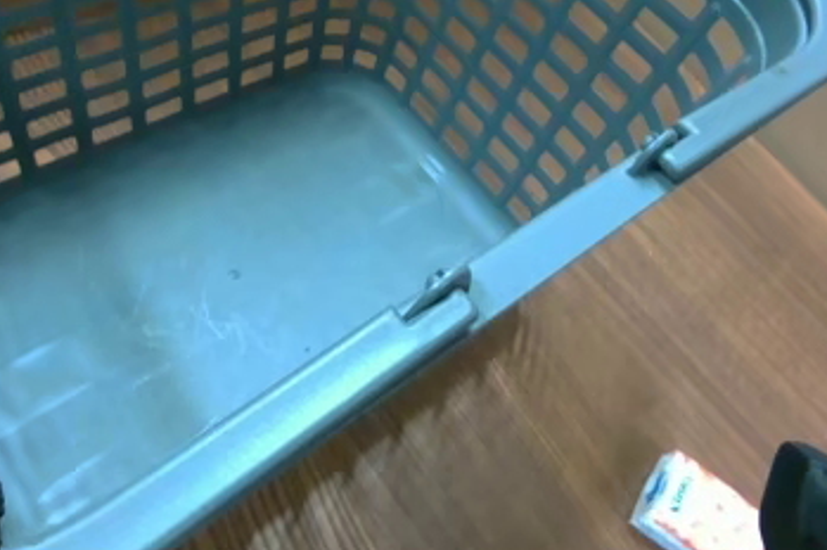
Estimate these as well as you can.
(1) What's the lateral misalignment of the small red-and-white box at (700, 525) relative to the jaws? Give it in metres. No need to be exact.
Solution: right 0.19 m
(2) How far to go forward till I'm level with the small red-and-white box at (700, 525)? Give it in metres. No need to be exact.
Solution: roughly 0.25 m
